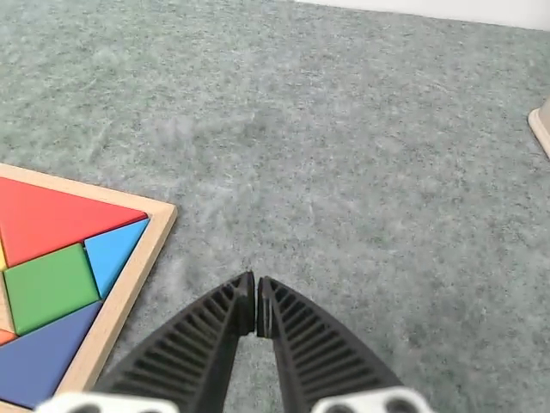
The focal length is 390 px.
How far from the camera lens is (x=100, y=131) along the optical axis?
273mm

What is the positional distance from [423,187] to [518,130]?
3.96 inches

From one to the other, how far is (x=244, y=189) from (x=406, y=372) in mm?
135

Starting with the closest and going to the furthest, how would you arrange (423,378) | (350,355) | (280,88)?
(350,355), (423,378), (280,88)

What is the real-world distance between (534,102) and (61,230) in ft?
1.146

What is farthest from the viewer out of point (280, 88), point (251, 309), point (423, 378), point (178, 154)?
point (280, 88)

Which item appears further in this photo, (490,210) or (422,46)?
(422,46)

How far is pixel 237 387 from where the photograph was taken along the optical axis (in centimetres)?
18.4

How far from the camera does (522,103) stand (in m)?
0.306

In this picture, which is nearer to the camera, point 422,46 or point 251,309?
point 251,309

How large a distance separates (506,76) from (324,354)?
1.081 ft

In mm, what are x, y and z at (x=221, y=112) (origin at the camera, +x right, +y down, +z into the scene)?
(-36, -66, 288)

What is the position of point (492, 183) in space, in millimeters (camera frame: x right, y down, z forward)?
(146, -12, 258)

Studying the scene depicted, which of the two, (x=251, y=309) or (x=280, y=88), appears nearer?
(x=251, y=309)

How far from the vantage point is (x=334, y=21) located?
36.2 cm

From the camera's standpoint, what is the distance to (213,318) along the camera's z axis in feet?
0.327

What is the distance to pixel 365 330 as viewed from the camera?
7.83 inches

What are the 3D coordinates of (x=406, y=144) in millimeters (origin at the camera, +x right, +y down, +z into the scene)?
(96, -41, 275)

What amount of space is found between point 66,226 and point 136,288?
5.7 cm

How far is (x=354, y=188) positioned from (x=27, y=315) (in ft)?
0.636

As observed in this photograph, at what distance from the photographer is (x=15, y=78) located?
0.304 m

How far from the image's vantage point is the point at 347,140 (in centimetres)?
27.6

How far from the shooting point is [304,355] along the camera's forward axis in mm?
89
